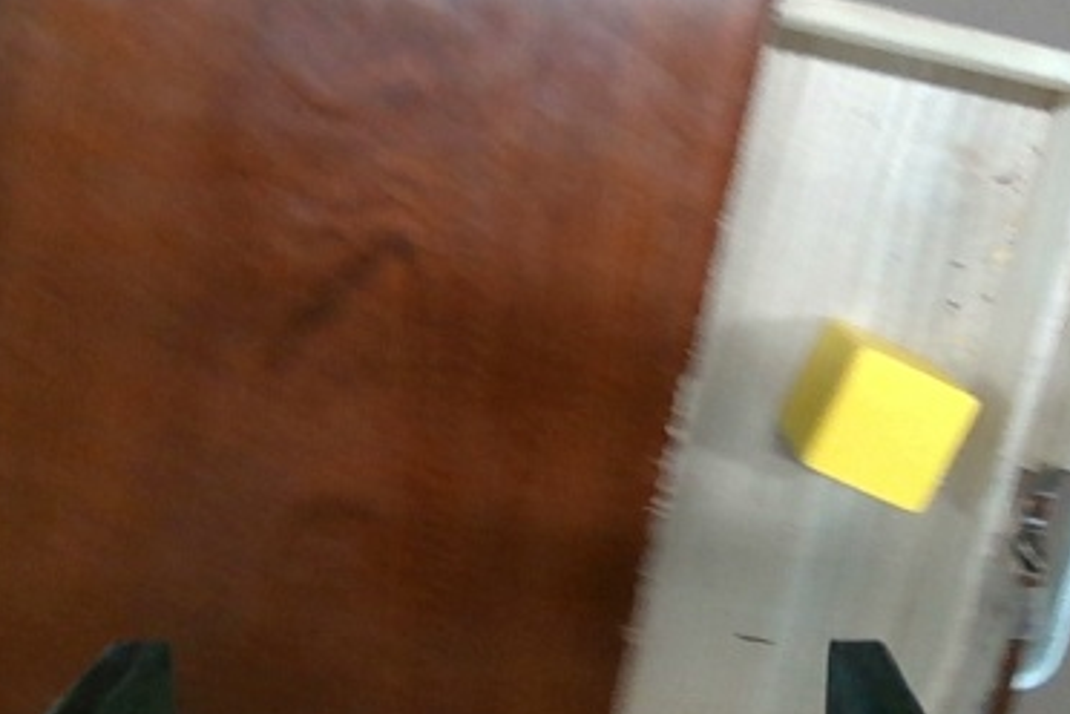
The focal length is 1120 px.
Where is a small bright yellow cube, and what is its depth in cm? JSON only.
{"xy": [872, 416], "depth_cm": 40.1}
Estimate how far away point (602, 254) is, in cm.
34.7
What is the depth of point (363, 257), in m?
0.347
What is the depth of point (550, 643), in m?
0.370
